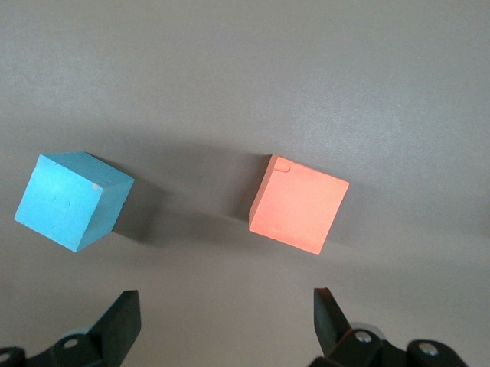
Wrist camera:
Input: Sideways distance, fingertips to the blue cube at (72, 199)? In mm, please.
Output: 128 millimeters to the left
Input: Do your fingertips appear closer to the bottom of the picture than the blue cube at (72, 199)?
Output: yes
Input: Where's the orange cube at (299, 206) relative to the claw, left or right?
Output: right
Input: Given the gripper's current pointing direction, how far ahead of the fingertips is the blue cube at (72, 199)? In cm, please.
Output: 7.8 centimeters
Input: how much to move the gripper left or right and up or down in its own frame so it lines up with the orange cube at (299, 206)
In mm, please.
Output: 52 millimeters to the right, then 36 millimeters up
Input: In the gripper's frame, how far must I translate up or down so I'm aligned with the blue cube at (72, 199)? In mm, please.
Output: 39 millimeters up
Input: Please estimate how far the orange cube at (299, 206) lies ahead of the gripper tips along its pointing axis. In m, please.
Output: 0.067 meters
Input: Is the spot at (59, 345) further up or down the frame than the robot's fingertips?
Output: down
